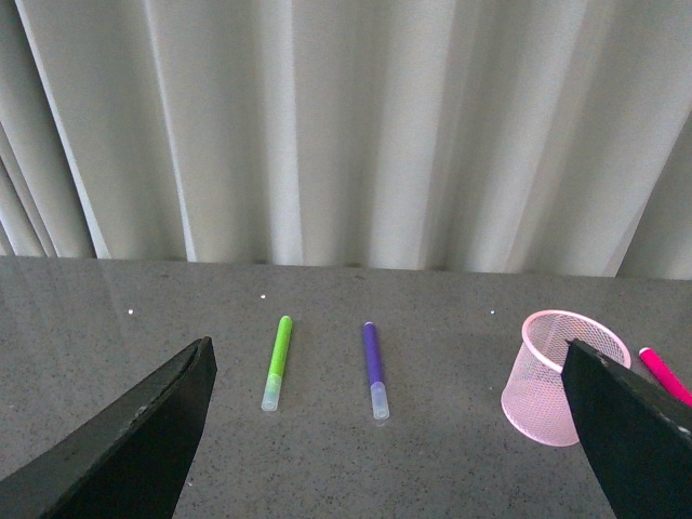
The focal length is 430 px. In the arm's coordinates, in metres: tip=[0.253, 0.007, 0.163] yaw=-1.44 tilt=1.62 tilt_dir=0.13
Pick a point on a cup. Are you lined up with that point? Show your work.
Cup: at (534, 396)
Where the gripper would land if lowered vertically: below the picture
Offset right in the picture ~ 0.170 m
Offset up in the picture ~ 0.212 m
Picture right, in the arm's axes = (cos(yaw), sin(yaw)) = (cos(-1.44), sin(-1.44)) = (0.130, -0.991)
Picture up, in the arm's axes = (-sin(yaw), cos(yaw)) = (0.991, 0.130)
Move = offset right * picture right + offset up * picture up = 0.170 * (0.130, -0.991) + 0.212 * (0.991, 0.130) = (0.232, -0.141) m
Target = tip + move = (0.253, 0.007) + (0.232, -0.141) = (0.485, -0.134) m
Length of the move = sqrt(0.232**2 + (-0.141)**2) = 0.271 m
Lined up (within 0.02 m)? 0.271 >= 0.02, so no
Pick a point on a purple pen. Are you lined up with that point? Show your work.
Purple pen: at (375, 369)
Where the gripper would land if lowered vertically: below the picture
Offset right in the picture ~ 0.032 m
Offset up in the picture ~ 0.286 m
Picture right, in the arm's axes = (cos(yaw), sin(yaw)) = (cos(-1.44), sin(-1.44)) = (0.130, -0.991)
Picture up, in the arm's axes = (-sin(yaw), cos(yaw)) = (0.991, 0.130)
Move = offset right * picture right + offset up * picture up = 0.032 * (0.130, -0.991) + 0.286 * (0.991, 0.130) = (0.288, 0.005) m
Target = tip + move = (0.253, 0.007) + (0.288, 0.005) = (0.541, 0.012) m
Length of the move = sqrt(0.288**2 + 0.005**2) = 0.288 m
Lined up (within 0.02 m)? 0.288 >= 0.02, so no
